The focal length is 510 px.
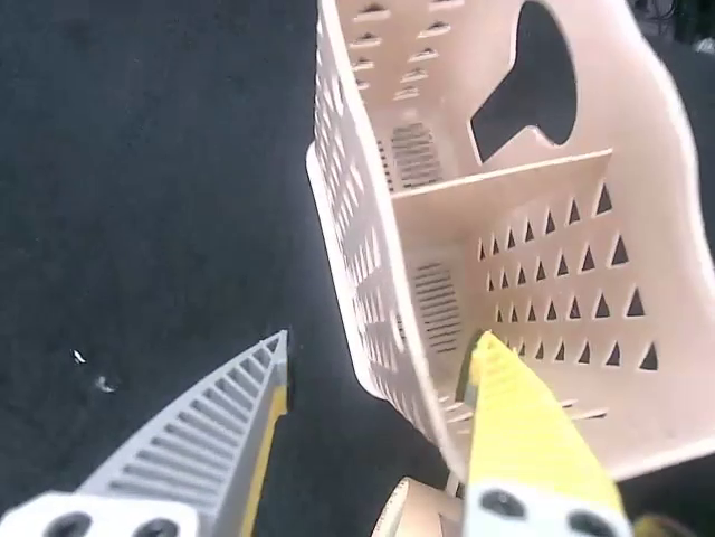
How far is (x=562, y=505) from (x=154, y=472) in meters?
0.06

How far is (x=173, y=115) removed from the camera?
269mm

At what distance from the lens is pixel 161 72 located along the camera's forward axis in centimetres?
27.2

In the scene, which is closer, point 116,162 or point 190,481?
point 190,481

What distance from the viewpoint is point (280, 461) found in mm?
246

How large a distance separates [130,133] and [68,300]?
90 millimetres

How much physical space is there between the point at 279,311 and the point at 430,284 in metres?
0.08

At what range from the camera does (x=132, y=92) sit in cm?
26.9

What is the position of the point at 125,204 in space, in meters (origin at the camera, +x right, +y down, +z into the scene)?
(-0.113, -0.030, 0.261)

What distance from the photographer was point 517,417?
96 millimetres

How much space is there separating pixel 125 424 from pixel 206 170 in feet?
0.43

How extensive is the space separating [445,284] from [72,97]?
0.22 m

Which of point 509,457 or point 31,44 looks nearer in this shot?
point 509,457

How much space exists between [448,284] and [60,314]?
19.2 centimetres

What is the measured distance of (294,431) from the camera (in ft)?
0.81

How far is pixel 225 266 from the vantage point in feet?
0.85

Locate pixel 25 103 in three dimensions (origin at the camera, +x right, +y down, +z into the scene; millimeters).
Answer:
(-167, -83, 266)

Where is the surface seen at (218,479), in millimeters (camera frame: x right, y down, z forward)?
(-20, 35, 82)

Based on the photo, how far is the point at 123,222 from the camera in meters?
0.26

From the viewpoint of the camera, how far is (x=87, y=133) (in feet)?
0.87
